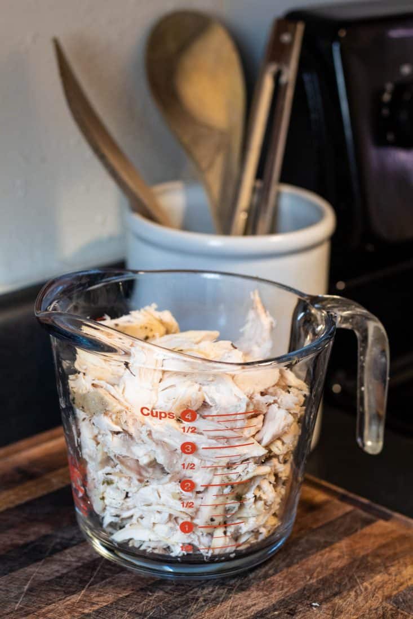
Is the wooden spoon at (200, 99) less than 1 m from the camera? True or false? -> True.
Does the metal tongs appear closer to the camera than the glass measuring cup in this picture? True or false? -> False.
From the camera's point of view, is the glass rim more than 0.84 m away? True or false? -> False.
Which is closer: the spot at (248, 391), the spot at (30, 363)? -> The spot at (248, 391).
